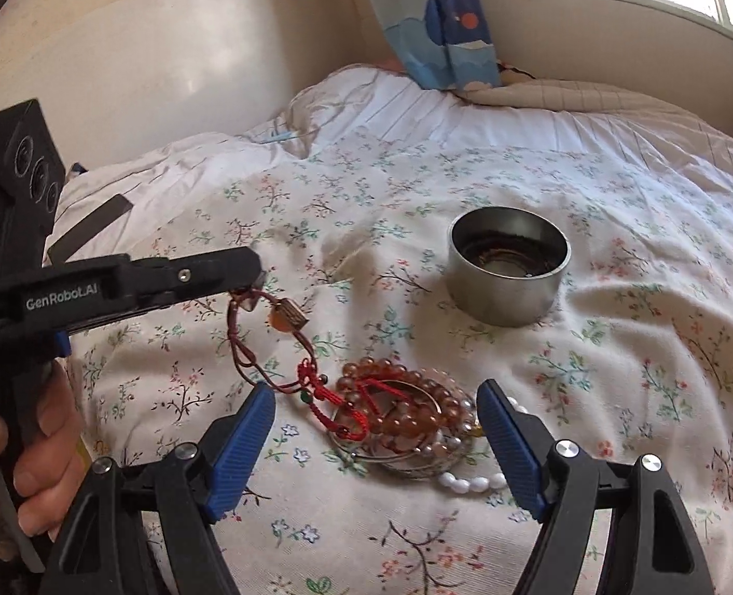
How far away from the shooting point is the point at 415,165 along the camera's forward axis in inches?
18.93

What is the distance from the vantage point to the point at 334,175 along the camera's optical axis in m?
0.55

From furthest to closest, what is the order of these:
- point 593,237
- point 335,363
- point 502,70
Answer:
point 502,70 → point 593,237 → point 335,363

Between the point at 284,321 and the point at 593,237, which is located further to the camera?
the point at 593,237

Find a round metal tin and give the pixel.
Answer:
(510, 278)

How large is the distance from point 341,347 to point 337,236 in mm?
183

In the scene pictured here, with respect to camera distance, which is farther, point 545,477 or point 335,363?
point 335,363

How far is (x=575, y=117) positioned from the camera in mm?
540

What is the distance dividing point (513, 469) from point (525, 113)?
83.2 cm

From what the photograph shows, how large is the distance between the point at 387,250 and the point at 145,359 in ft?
0.81

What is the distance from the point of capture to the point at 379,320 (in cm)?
23.6

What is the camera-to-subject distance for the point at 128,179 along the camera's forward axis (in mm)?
425

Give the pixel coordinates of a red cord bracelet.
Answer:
[275, 343]

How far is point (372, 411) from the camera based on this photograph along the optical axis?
0.612ft

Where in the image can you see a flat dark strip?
(91, 229)

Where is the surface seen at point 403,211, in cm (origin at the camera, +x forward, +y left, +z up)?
(34.2, -4.1, 9.5)

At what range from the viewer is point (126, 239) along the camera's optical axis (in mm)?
325

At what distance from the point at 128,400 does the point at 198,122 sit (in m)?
0.75

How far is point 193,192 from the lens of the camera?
1.314 ft

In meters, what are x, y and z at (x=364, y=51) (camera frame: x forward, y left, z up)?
(1.017, 0.017, 1.007)
